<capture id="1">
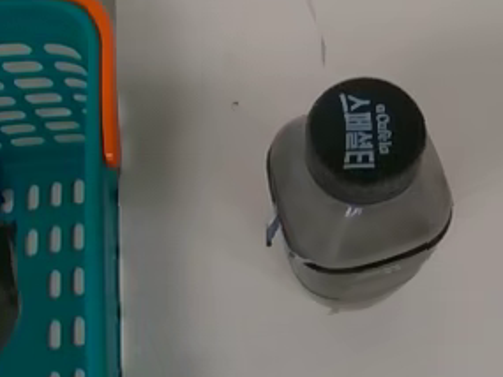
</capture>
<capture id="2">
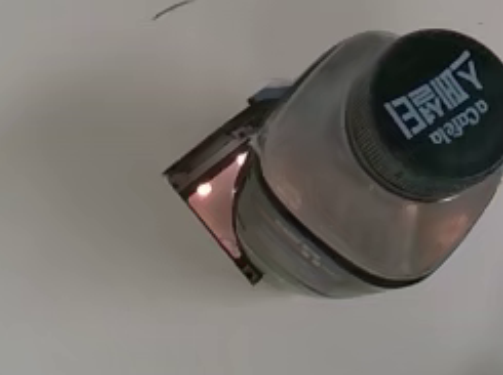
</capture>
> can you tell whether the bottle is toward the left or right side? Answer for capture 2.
Right.
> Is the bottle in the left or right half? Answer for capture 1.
Right.
